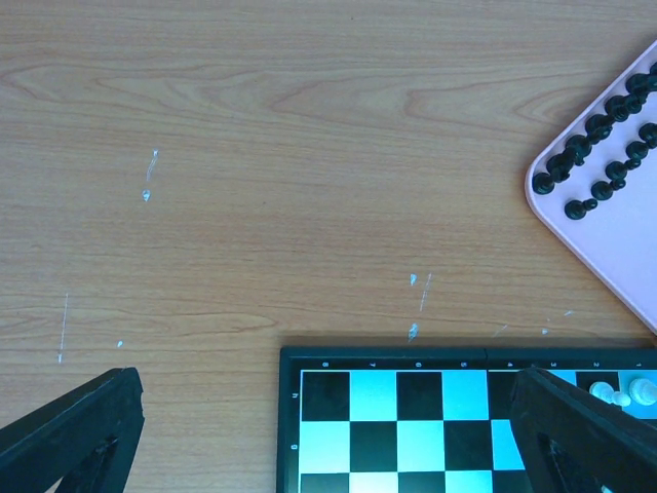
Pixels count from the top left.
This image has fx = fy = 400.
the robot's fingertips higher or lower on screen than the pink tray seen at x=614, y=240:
Lower
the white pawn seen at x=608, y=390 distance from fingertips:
27.1 cm
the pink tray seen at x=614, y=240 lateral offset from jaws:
Right 22.4 cm
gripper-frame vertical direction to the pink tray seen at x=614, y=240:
Down
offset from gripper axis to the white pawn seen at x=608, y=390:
Right 19.3 cm and down 13.2 cm
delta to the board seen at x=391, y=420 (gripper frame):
Right 4.2 cm, down 14.1 cm and forward 11.9 cm
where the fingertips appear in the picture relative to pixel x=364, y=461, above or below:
Above
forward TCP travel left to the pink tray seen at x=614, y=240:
21.3 cm
